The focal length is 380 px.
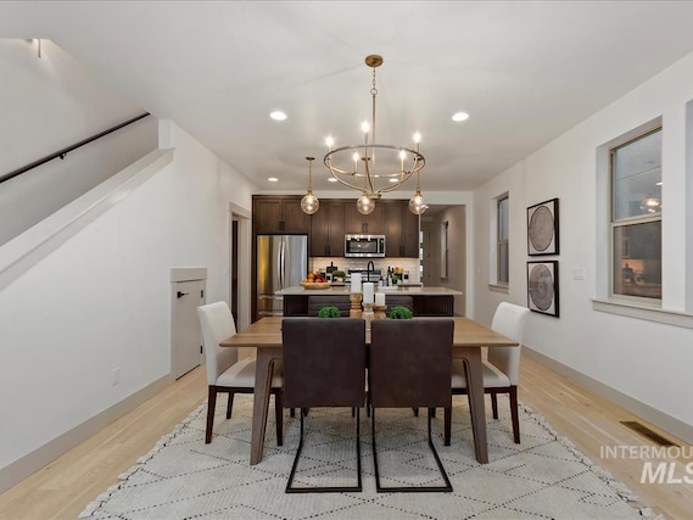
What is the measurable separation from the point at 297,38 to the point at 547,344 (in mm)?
3917

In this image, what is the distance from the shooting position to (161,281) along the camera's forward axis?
3.58 metres

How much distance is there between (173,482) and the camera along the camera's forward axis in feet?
6.72

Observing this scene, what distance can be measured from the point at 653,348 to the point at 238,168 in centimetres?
515

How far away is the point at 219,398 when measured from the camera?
11.0 ft

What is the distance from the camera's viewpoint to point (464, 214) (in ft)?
23.6

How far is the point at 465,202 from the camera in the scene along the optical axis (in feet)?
23.3

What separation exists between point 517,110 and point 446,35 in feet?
4.64

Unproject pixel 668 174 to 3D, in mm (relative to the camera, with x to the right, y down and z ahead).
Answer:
(2258, -598, 2590)

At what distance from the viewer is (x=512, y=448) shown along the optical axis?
2345mm

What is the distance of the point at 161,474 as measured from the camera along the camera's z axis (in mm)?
2131

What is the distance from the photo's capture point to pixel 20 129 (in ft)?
10.7

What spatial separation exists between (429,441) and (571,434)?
1005mm

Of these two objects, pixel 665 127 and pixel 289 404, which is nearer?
pixel 289 404

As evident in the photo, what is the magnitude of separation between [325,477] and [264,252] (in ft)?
16.0

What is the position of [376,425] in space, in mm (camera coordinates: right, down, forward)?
(222, 1193, 2735)

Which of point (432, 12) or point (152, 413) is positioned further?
point (152, 413)

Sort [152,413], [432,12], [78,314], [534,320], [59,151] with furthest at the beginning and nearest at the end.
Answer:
[534,320]
[59,151]
[152,413]
[78,314]
[432,12]

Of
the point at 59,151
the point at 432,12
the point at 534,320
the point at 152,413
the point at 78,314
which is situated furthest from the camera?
the point at 534,320

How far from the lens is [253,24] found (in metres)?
2.20

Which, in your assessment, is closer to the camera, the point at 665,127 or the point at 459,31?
the point at 459,31

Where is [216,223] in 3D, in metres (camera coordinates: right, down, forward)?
(-1.64, -0.46, 4.89)

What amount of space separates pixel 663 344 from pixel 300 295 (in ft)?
11.2
